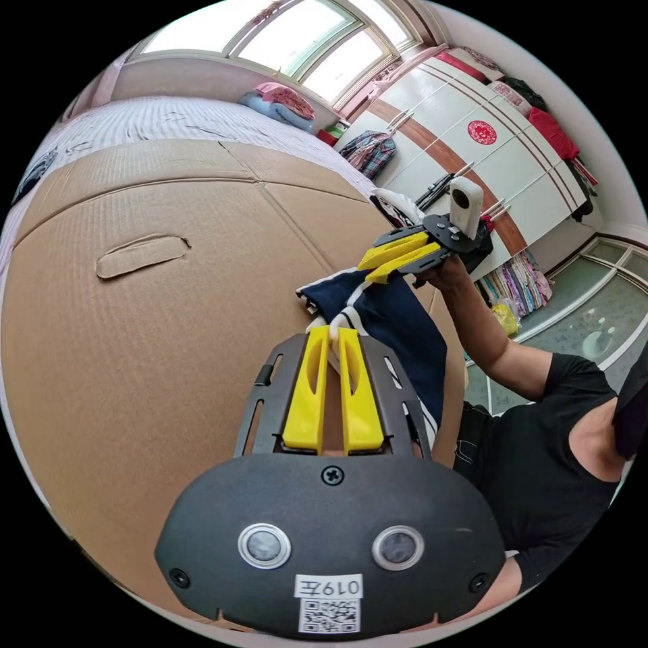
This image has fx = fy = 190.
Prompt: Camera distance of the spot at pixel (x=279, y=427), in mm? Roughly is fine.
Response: 66 mm

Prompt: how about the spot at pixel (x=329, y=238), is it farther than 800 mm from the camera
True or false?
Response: false

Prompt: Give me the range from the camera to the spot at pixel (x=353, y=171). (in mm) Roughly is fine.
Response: 1212 mm

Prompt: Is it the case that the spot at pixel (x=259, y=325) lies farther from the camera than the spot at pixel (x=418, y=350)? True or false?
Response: false

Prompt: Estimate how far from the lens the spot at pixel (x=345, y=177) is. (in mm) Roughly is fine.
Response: 939 mm

